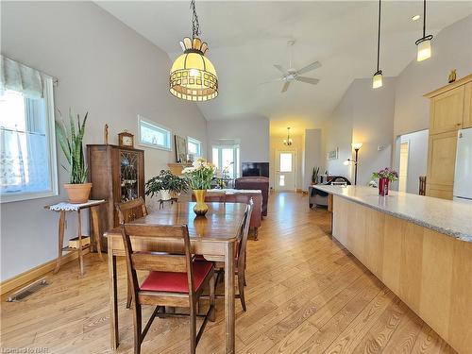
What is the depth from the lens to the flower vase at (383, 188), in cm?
247.3
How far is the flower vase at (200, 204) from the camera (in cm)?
176.5
